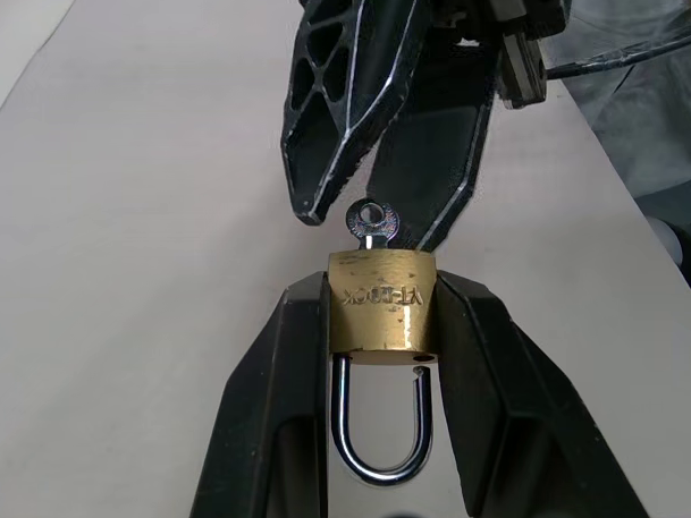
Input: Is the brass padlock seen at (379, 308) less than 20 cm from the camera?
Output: yes
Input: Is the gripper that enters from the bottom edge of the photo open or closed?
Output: Closed around the padlock
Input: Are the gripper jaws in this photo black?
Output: Yes, the gripper jaws are black.
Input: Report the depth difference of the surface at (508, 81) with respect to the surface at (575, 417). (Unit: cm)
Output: 6.3 cm
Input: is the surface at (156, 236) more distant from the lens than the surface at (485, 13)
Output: yes
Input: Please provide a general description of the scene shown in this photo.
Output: A brass padlock with its silvery shackle open is held between two black jaws that enter from the bottom of the photo. A silver key is in the padlock, and a second black gripper reaches in from the top, near the key. A plain, pale surface lies beneath them, with greyish material visible at the upper right.
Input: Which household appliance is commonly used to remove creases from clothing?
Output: An iron
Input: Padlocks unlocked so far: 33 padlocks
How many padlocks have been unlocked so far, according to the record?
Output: According to the record, 33 padlocks have been unlocked so far.
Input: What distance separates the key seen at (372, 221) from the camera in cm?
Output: 9.8 cm
